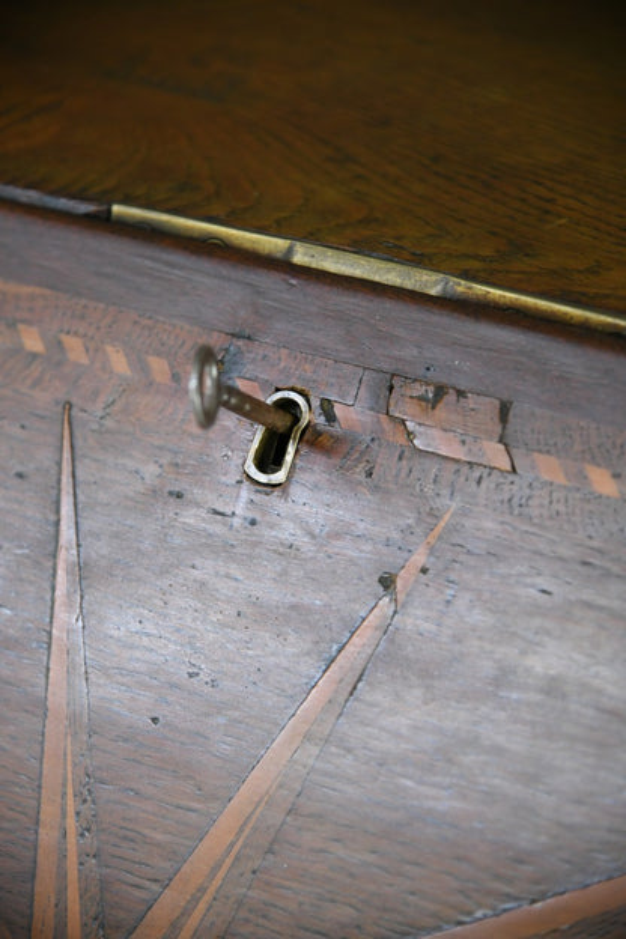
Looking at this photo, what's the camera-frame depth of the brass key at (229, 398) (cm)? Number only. 25.3
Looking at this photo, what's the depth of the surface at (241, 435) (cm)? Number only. 29.7
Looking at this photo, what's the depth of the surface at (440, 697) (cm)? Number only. 28.4
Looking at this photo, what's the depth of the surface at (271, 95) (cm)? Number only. 34.7
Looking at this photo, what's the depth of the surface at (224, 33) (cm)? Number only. 36.4
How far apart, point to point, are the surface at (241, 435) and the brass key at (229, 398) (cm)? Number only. 4.5
